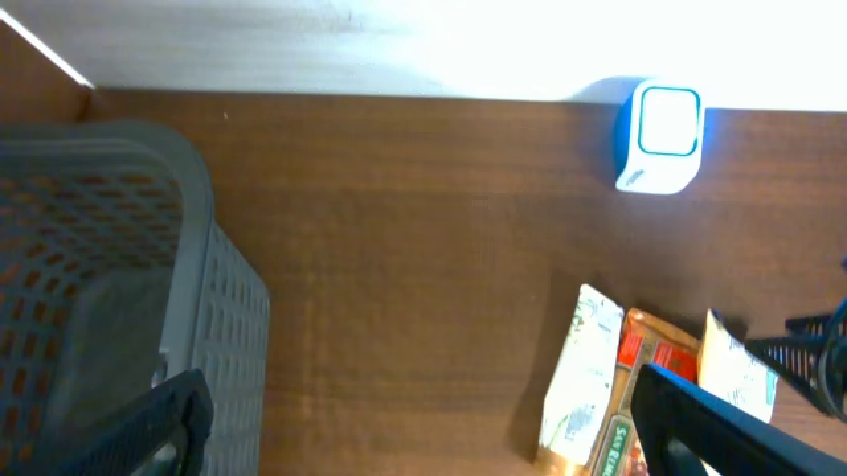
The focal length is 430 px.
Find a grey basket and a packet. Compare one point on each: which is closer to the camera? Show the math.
Grey basket: at (134, 291), depth ≈ 52.8 cm
Packet: at (584, 376), depth ≈ 47.5 cm
Comparison: 47.5 < 52.8
Closer to the camera: packet
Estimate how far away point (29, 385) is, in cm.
45.0
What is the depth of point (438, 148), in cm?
60.9
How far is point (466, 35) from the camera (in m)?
0.521
